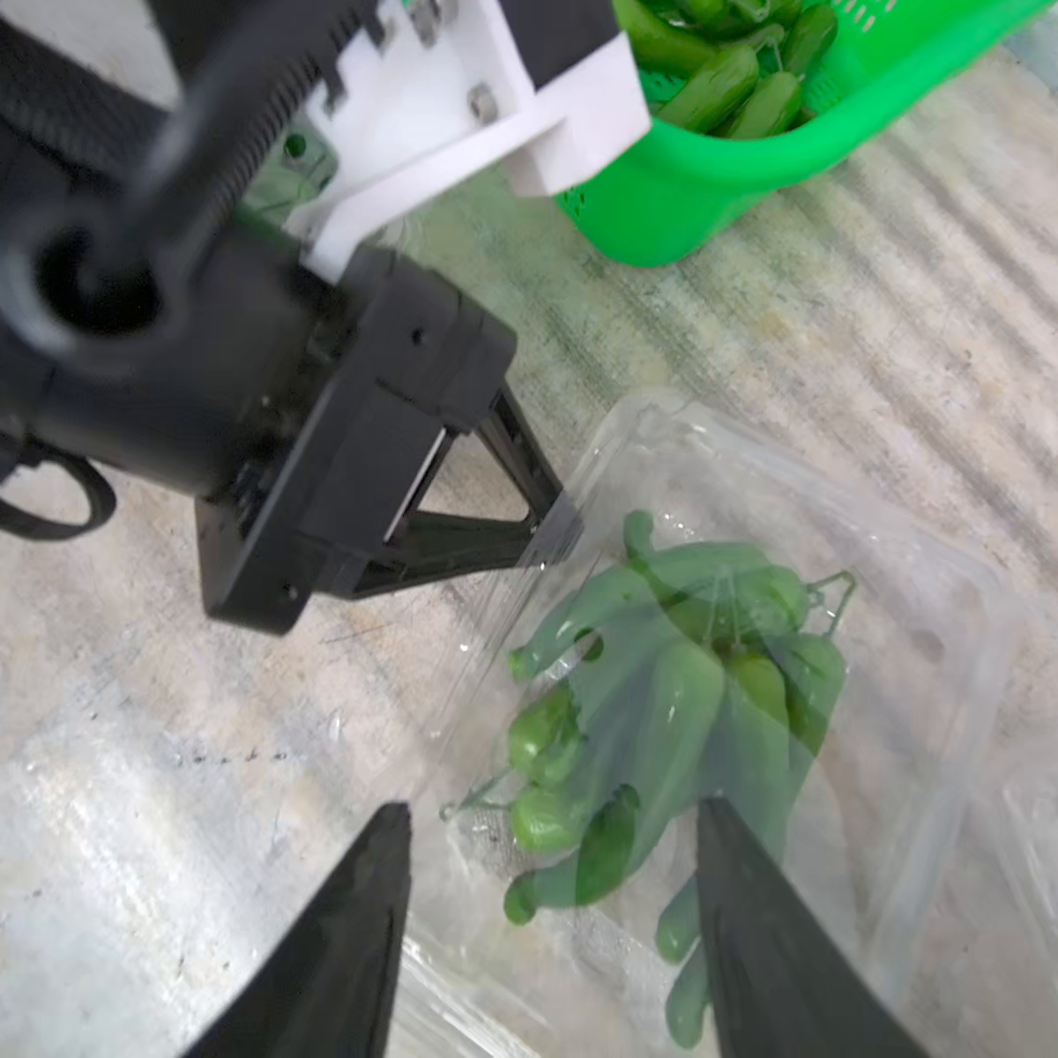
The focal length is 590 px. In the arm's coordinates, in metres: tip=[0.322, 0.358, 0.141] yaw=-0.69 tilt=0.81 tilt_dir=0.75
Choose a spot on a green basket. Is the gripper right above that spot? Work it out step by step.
Green basket: at (886, 34)
Where the gripper would land: (506, 780)
Gap right in the picture ≈ 0.181 m
Gap up in the picture ≈ 0.335 m
Picture right, in the arm's axes = (cos(yaw), sin(yaw)) = (cos(-0.69), sin(-0.69)) = (0.771, -0.637)
Picture up, in the arm's axes = (-sin(yaw), cos(yaw)) = (0.637, 0.771)
Move = gap right × picture right + gap up × picture up = 0.181 × (0.771, -0.637) + 0.335 × (0.637, 0.771) = (0.353, 0.143) m
Target = tip + move = (0.322, 0.358) + (0.353, 0.143) = (0.675, 0.501) m
Distance to move = √(0.353² + 0.143²) = 0.381 m
Lined up (within 0.02 m)? 0.381 ≥ 0.02, so no
